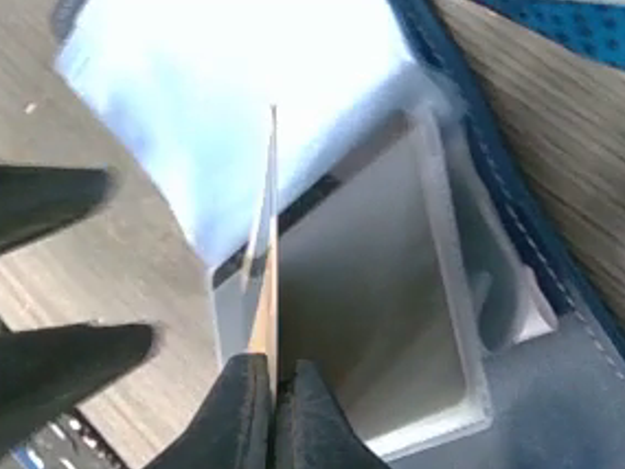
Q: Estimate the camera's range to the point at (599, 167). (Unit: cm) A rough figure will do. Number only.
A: 16
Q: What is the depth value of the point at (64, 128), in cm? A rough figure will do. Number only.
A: 28
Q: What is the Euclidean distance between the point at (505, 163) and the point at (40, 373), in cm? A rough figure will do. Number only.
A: 13
